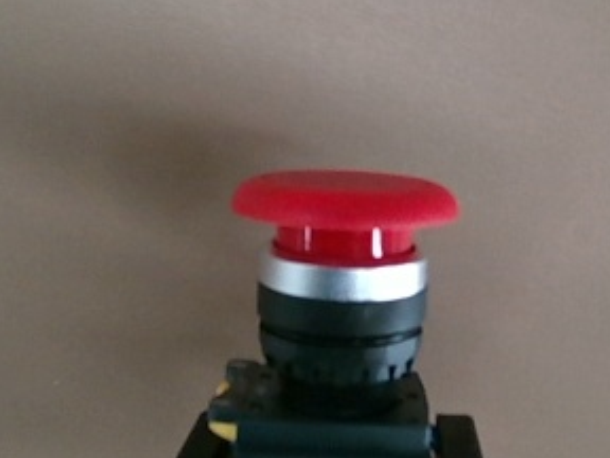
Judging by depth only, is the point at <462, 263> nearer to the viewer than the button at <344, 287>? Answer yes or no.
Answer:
no
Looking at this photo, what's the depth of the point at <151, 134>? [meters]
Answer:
It's 0.269 m away.
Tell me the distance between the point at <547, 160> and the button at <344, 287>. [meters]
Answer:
0.164 m
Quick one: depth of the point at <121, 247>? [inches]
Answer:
10.9 in.
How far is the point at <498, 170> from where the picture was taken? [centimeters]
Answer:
27.8 cm or so.
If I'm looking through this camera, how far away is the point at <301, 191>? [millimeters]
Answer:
It's 144 mm away.
